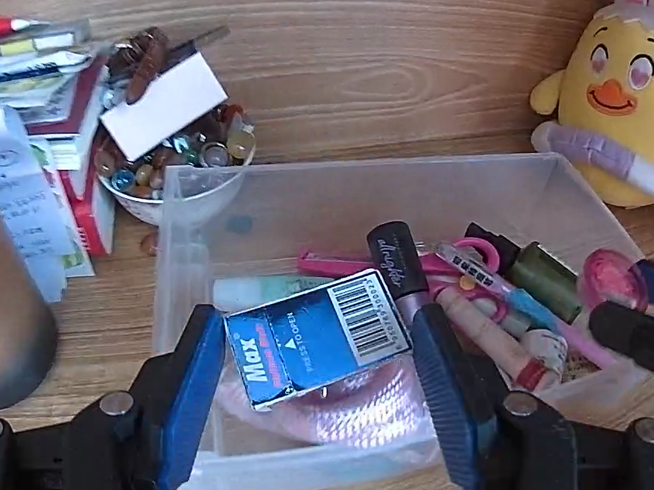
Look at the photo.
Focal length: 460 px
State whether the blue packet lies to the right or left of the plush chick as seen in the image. Left.
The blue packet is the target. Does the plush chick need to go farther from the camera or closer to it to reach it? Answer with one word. Closer.
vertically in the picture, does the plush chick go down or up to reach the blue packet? Down.
